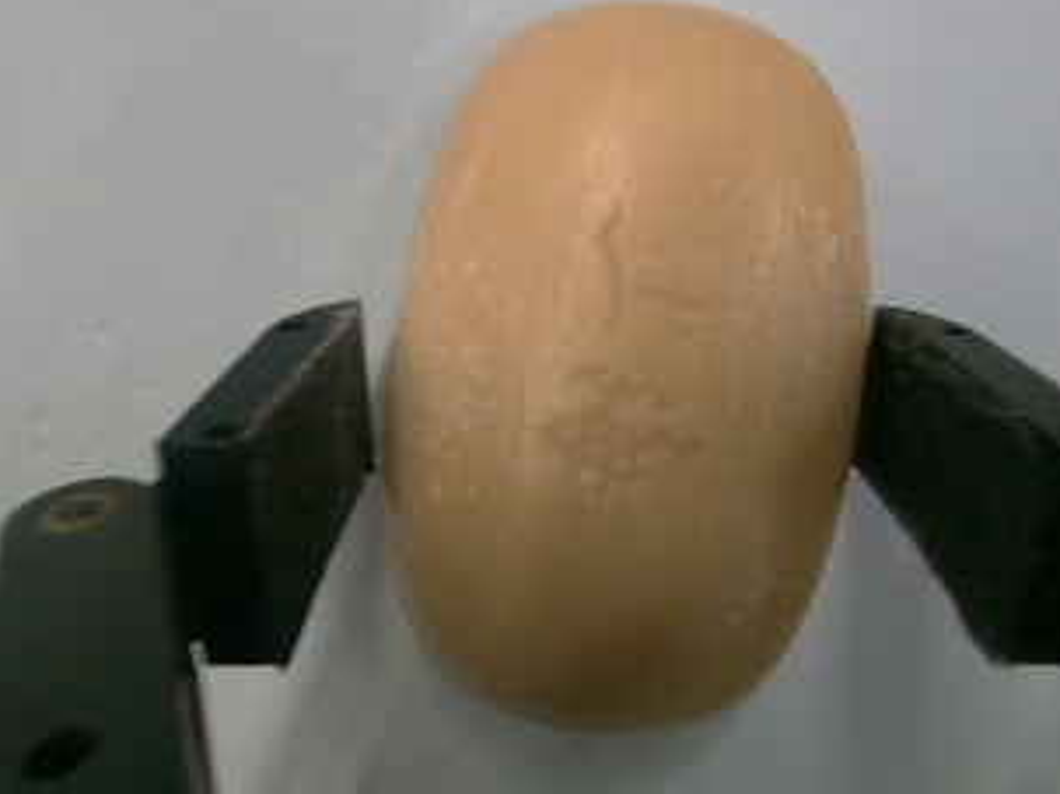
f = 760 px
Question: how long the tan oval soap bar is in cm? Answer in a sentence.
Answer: It's 8.7 cm long.

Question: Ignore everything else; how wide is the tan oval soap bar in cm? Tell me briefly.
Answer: About 5.4 cm, judging by the image.

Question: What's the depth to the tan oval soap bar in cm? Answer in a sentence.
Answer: I'd say 8.1 cm.

